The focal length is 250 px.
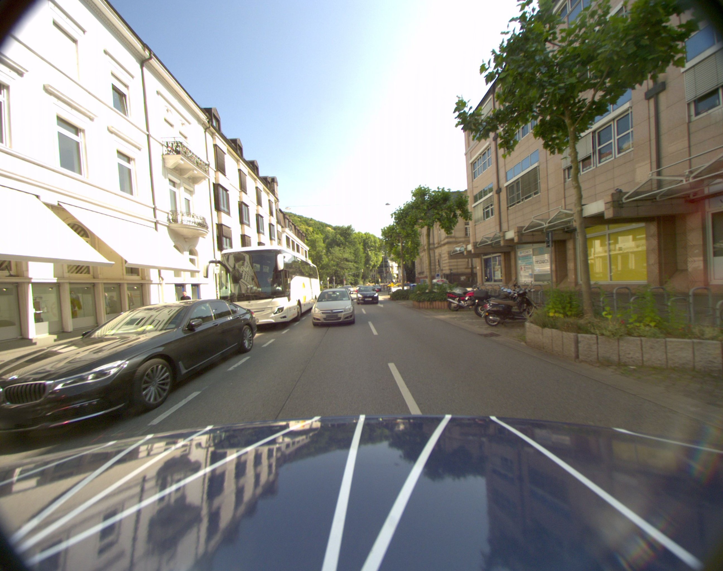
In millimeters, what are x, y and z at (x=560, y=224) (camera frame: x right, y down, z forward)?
(9769, -3135, 12566)

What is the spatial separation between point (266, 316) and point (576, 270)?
17018 millimetres

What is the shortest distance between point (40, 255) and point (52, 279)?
3.13m

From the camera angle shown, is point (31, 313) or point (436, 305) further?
point (436, 305)

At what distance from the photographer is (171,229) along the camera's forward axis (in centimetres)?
1483

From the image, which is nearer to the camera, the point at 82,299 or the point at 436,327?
the point at 436,327

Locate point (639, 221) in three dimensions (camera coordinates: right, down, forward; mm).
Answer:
(11674, -2833, 10730)

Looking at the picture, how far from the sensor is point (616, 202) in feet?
30.5

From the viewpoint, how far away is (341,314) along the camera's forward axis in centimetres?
963

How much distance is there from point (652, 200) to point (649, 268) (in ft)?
11.7

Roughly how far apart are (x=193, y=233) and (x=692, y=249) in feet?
78.7

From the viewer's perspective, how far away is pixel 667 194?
29.2 feet

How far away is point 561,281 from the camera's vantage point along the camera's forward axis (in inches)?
635

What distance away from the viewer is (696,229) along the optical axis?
372 inches

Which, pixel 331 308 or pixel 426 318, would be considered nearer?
pixel 331 308

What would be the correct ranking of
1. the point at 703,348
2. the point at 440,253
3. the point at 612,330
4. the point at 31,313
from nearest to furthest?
the point at 703,348 < the point at 612,330 < the point at 31,313 < the point at 440,253

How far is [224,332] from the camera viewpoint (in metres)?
5.52

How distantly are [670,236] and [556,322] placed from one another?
34.8 feet

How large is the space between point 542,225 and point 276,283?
14378mm

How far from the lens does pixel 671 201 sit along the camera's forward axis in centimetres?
879

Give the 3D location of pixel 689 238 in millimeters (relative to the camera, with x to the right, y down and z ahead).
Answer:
(12445, -1888, 9686)

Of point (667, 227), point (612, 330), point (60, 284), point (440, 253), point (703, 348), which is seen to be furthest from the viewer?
point (440, 253)

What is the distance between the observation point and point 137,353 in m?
3.59
